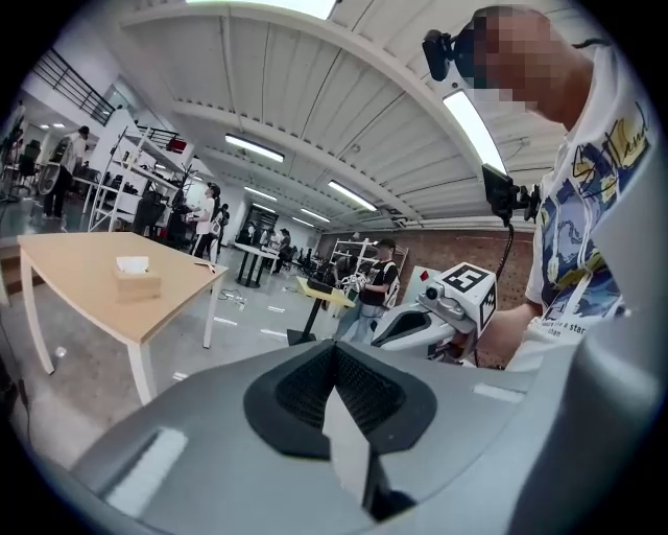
Operator: Which is closer to where the photo was taken from, the point at 431,192 or the point at 316,137?
Robot: point at 316,137
Operator: Which is closer to where the photo was taken from, the point at 426,257 or the point at 460,206?
Robot: point at 460,206
Operator: Which is closer to where the photo was taken from, the point at 440,234 or the point at 230,166?
Robot: point at 440,234
Operator: How much distance separates the camera from the point at 209,210 in metres? A rough figure will do. Digits only.
Robot: 1.9
Operator: In the actual world, the point at 209,210 is how far from the point at 431,192 in metres? A rough figure will do. Digits only.
Robot: 3.8
